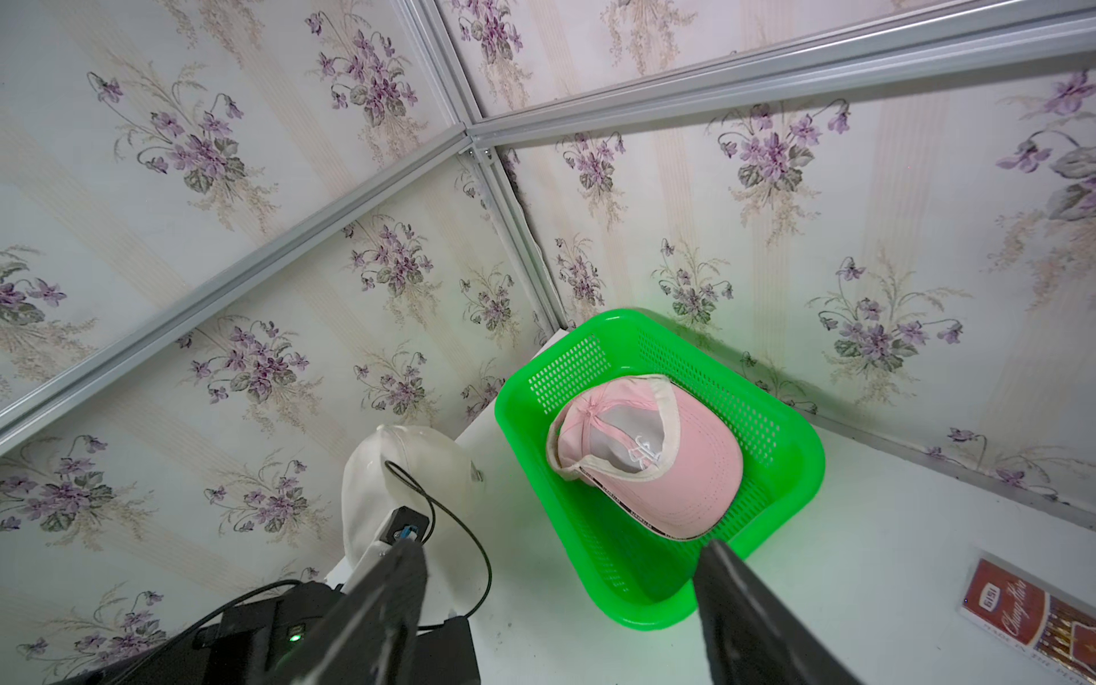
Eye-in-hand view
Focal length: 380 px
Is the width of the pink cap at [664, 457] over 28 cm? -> nope
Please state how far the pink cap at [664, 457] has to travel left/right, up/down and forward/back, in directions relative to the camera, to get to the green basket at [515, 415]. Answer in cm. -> left: 20.1 cm, up: 3.6 cm and forward: 8.0 cm
